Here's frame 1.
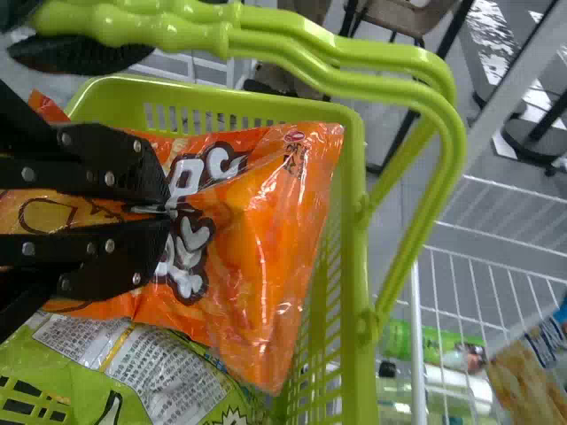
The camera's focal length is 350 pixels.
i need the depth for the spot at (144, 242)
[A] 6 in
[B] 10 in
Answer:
A
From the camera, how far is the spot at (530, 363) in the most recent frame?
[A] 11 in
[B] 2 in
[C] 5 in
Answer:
A
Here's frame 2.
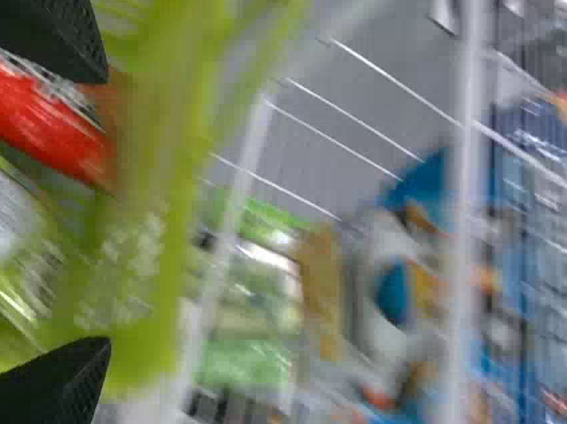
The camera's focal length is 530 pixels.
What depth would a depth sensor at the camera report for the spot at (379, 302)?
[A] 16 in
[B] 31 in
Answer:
A
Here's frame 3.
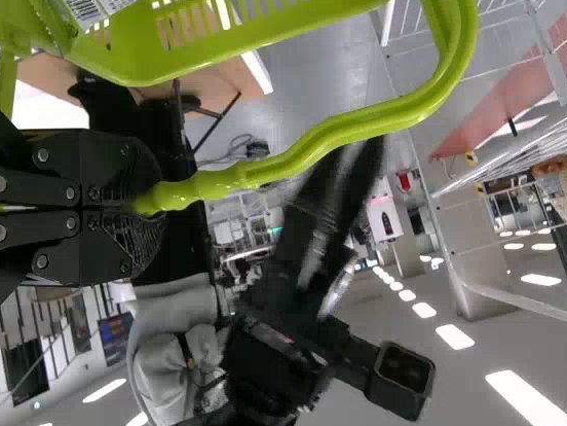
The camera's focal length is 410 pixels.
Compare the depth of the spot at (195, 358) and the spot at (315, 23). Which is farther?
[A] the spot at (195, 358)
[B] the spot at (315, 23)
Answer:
A
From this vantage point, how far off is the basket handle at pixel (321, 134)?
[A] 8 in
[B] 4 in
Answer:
A
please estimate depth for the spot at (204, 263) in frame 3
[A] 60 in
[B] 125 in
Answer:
A
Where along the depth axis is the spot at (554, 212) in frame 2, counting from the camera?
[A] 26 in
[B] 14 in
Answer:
B
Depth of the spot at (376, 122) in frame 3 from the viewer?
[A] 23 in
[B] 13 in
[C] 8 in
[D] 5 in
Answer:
C
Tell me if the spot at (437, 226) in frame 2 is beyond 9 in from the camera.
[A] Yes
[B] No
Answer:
A
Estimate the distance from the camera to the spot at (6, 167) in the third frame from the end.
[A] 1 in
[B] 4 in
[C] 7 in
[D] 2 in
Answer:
B
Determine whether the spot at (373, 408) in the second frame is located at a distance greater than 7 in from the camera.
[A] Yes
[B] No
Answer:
A
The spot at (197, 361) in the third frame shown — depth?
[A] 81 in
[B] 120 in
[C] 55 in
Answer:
C
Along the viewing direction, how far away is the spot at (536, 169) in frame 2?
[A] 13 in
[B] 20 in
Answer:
A
